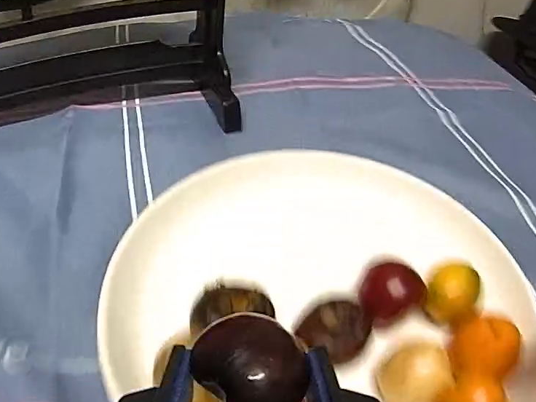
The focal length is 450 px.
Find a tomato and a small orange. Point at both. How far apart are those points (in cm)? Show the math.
Tomato: pixel (390, 288), depth ≈ 23.2 cm
Small orange: pixel (487, 344), depth ≈ 20.8 cm
Difference in the image plane ≈ 5.7 cm
Depth difference = 23.2 − 20.8 = 2.4 cm
Total distance = √(difference in the image plane² + depth difference²) = √(5.7² + 2.4²) = 6.2 cm
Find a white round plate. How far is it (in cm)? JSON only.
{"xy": [297, 226], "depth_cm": 29.8}
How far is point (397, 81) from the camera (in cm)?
45.4
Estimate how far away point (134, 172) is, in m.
0.346
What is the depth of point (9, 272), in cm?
26.0
